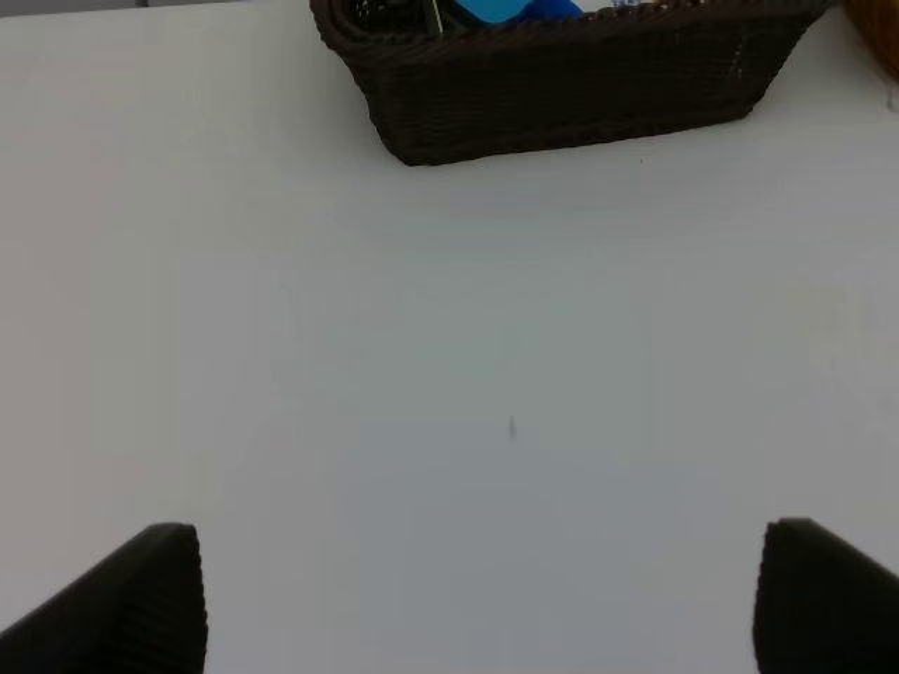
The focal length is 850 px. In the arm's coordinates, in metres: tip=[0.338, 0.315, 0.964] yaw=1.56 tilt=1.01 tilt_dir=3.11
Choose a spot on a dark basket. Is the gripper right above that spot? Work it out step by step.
Dark basket: pixel (562, 98)
Spot straight below the gripper: below the image
Offset right in the image ≈ 0.066 m
Offset up in the image ≈ 0.356 m
Image right, in the arm's axes = (cos(yaw), sin(yaw)) = (cos(1.56), sin(1.56)) = (0.011, 1.000)
Image up, in the arm's axes = (-sin(yaw), cos(yaw)) = (-1.000, 0.011)
Move = offset right × image right + offset up × image up = 0.066 × (0.011, 1.000) + 0.356 × (-1.000, 0.011) = (-0.355, 0.070) m
Target = tip + move = (0.338, 0.315) + (-0.355, 0.070) = (-0.017, 0.385) m
Length of the move = √((-0.355)² + 0.070²) = 0.362 m
Lined up (within 0.02 m)? 0.362 ≥ 0.02, so no
